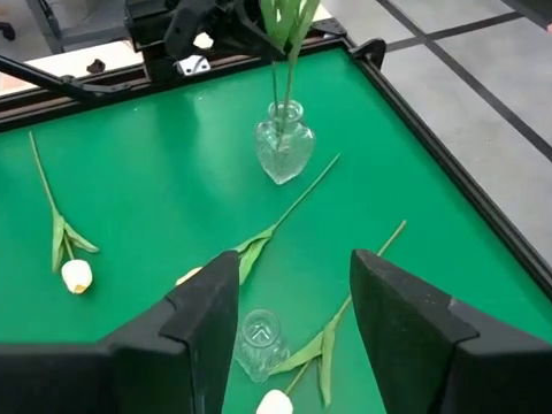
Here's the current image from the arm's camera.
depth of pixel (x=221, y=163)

60.9 centimetres or so.

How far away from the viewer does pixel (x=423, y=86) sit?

Looks like 193.2 centimetres.

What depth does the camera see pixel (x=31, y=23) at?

Close to 221.2 centimetres.

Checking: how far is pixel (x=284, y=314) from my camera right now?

Approximately 47.8 centimetres.

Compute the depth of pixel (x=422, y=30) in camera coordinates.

About 220.7 centimetres.

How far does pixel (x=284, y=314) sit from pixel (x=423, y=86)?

About 179.5 centimetres, straight-line.

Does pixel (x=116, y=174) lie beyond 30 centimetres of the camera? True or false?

true

